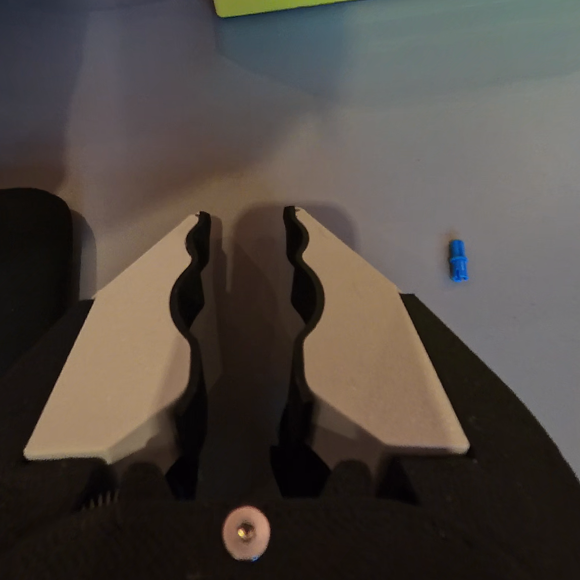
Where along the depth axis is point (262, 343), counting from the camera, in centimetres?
I'd say 14.9 cm.
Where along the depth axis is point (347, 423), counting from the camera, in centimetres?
I'd say 7.1 cm.
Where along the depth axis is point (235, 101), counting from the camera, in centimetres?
I'd say 17.5 cm.
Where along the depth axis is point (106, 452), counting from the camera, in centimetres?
I'd say 6.3 cm.
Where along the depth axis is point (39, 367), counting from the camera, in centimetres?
I'd say 7.5 cm.
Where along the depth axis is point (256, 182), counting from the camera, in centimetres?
I'd say 16.5 cm.
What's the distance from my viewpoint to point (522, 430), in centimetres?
7.3 cm.
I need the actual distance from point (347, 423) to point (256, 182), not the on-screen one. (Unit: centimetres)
The distance is about 11.8 cm.
